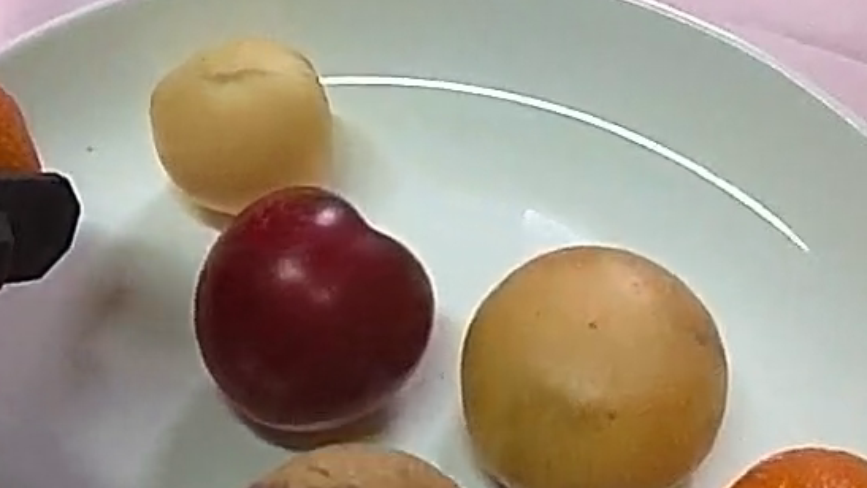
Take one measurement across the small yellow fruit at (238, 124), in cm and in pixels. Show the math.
Physical size ≈ 3.6 cm
Opposite edges: (158, 151), (326, 95)
Apparent size = sqrt((326 - 158)^2 + (151 - 95)^2) = 177 px
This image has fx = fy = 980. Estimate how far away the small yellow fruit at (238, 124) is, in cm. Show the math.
Depth = focal length * physical size / apparent size = 980 * 3.6 / 177 = 19.9 cm
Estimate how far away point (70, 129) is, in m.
0.211
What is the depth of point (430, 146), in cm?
21.3
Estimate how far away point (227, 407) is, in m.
0.182
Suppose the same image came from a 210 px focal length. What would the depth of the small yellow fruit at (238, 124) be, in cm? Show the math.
Depth = focal length * physical size / apparent size = 210 * 3.6 / 177 = 4.3 cm
